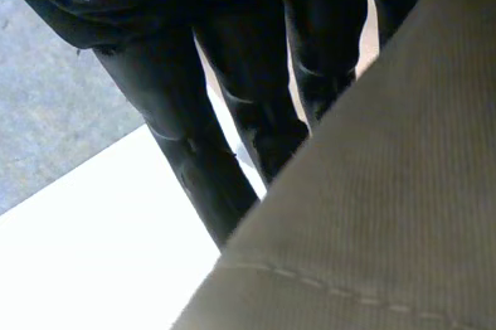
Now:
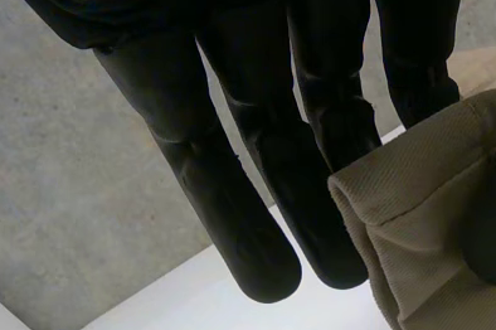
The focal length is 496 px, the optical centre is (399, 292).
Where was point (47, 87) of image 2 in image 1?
out of view
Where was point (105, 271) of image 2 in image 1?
out of view
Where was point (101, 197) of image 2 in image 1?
out of view
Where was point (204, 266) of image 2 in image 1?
[50, 202]
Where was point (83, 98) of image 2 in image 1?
out of view
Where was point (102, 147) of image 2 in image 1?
out of view
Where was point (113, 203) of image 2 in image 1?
out of view
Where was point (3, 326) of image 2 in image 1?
out of view
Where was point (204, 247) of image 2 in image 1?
[50, 182]
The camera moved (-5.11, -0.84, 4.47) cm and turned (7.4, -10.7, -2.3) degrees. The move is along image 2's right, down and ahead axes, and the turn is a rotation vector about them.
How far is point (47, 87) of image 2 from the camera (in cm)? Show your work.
In image 1: out of view, so can't triangulate
Depth by eye ≈ 53.4 cm
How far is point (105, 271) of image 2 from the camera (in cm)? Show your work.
In image 1: out of view, so can't triangulate
Depth by eye ≈ 62.1 cm
